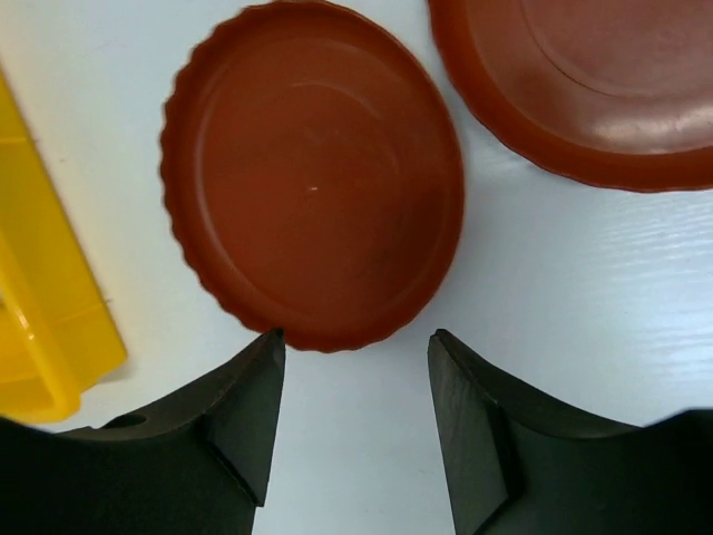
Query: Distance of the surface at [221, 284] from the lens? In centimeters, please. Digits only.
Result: 26.5
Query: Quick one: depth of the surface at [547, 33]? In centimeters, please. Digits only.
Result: 17.3
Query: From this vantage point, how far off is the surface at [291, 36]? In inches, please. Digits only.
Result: 8.4
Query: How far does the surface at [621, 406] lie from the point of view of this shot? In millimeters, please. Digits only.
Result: 203
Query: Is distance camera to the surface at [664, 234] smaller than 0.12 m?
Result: no
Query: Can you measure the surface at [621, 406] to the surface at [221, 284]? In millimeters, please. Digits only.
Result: 223
